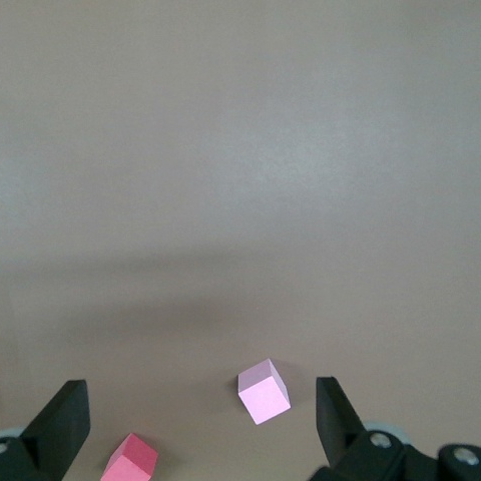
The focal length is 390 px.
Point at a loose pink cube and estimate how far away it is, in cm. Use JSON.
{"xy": [265, 390], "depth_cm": 58.5}
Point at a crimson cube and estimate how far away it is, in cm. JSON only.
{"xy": [131, 461], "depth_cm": 60.7}
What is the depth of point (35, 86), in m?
0.60
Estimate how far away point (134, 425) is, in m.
0.66
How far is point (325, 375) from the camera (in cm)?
64.2
